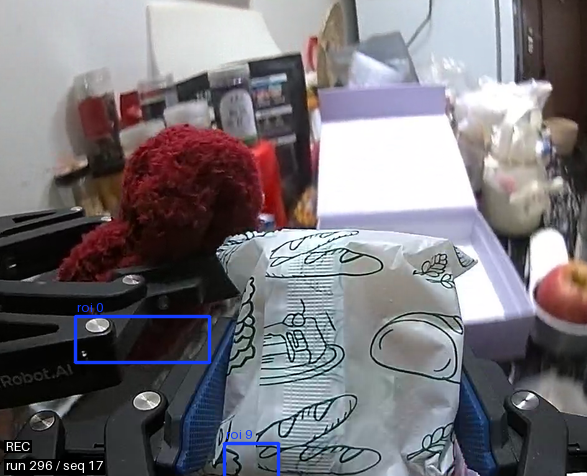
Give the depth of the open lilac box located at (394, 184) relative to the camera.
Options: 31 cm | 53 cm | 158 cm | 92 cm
53 cm
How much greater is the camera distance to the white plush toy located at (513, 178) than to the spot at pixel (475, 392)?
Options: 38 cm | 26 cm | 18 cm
38 cm
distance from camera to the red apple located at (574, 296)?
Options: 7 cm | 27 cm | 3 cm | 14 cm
27 cm
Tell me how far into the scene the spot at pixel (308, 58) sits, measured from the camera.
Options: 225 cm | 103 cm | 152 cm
103 cm
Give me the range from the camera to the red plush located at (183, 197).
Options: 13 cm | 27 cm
13 cm
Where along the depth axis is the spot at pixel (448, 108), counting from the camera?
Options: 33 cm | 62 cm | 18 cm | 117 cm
62 cm
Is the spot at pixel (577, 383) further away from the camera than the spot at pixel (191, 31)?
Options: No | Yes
No
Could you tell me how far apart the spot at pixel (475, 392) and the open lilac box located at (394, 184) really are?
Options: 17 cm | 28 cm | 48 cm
48 cm
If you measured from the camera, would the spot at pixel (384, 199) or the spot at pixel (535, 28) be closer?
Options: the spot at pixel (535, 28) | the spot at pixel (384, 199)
the spot at pixel (384, 199)
